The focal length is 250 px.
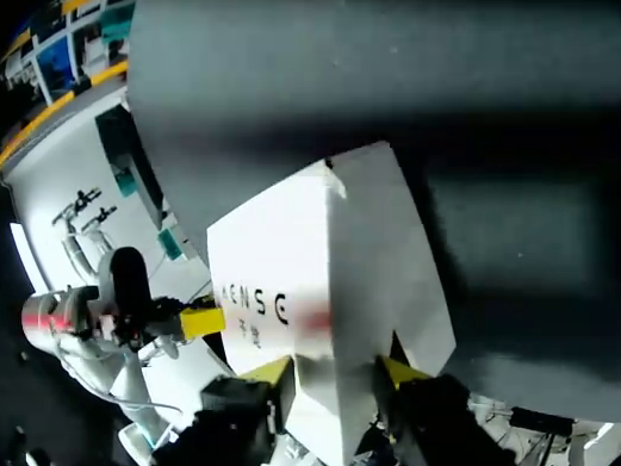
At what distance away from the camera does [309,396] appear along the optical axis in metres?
0.107

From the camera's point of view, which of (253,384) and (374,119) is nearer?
(253,384)

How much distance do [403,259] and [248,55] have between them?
0.164 metres

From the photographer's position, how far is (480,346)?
0.395ft

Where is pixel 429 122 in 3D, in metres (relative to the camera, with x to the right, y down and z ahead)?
(0.048, -0.048, 0.088)

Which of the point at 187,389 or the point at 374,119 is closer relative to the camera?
the point at 374,119

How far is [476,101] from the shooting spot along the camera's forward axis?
6.9 centimetres

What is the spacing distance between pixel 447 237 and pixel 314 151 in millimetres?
91

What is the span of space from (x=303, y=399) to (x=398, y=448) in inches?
2.72

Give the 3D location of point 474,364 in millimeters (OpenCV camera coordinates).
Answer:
(117, 91, 131)

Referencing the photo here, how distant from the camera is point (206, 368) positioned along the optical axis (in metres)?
2.743

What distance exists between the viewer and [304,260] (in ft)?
0.323

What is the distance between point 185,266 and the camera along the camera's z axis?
9.196ft

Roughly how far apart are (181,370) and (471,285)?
3437 millimetres

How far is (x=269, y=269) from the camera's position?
124mm

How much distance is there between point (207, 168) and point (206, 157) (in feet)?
0.057

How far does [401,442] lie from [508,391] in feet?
0.470

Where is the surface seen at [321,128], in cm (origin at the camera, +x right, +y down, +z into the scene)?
(0.5, -6.0, 13.3)

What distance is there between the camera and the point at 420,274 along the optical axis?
0.368ft

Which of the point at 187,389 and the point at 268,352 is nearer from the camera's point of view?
the point at 268,352

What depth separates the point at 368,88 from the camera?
0.324ft

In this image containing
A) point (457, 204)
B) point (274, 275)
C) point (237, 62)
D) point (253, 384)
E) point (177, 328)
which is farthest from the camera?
point (177, 328)

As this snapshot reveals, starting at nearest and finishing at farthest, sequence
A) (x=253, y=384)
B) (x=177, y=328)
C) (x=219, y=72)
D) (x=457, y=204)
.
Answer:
(x=253, y=384), (x=457, y=204), (x=219, y=72), (x=177, y=328)
